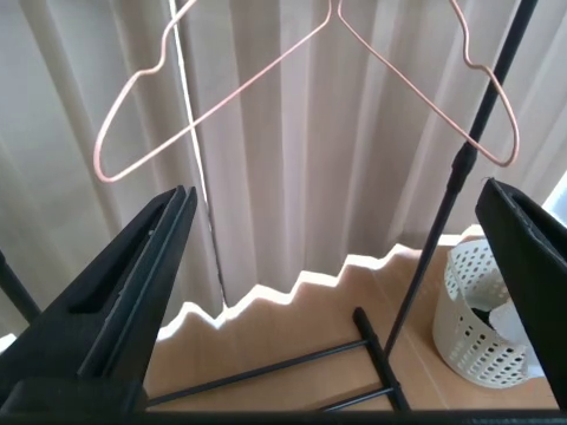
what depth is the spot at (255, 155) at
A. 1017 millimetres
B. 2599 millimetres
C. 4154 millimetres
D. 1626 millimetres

A.

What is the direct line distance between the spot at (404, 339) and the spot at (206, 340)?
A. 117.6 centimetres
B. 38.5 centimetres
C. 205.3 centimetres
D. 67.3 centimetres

D.

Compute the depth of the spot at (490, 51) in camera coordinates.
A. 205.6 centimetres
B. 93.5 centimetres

B.

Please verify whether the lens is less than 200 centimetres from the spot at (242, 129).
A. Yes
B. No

A.

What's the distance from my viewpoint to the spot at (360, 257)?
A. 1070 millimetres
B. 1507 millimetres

B.

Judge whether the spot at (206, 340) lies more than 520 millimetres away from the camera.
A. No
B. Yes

B.

